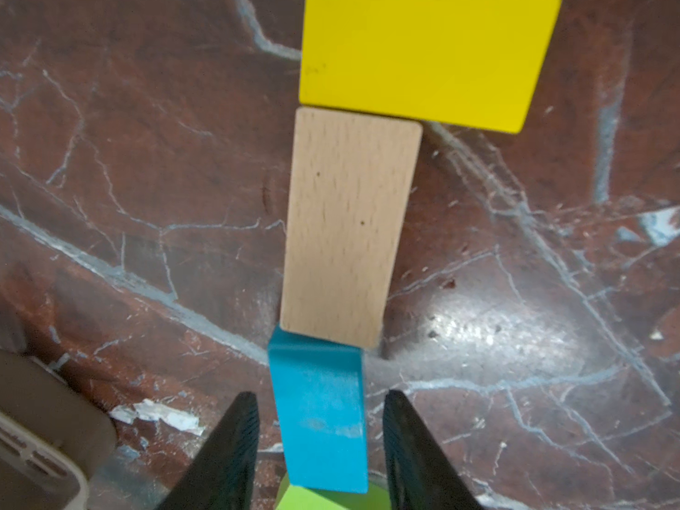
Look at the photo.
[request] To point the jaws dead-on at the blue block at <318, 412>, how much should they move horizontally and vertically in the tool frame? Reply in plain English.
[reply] It needs 0.1 cm to the left and 0.6 cm down.
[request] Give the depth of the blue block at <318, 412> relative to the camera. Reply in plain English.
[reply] It's about 10.0 cm away.
